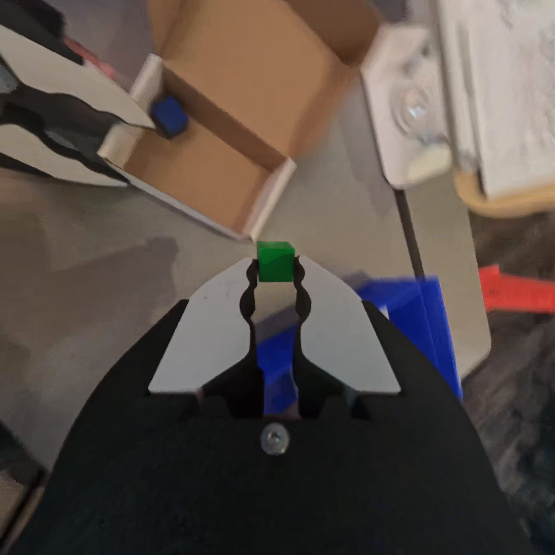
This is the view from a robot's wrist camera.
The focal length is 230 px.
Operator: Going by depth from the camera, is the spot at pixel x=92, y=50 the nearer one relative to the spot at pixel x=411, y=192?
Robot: yep
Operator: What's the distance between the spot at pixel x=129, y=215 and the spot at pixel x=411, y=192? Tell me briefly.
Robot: Looks like 43.3 cm.
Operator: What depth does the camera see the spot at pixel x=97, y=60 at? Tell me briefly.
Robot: Its depth is about 18.0 cm.
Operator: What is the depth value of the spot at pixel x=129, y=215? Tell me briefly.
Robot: It's roughly 25.5 cm from the lens.
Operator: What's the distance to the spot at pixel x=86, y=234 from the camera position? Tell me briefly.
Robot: Approximately 24.2 cm.
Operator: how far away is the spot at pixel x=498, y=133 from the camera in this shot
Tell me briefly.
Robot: Depth: 24.6 cm.
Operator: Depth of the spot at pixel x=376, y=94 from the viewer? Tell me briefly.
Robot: The depth is 35.4 cm.
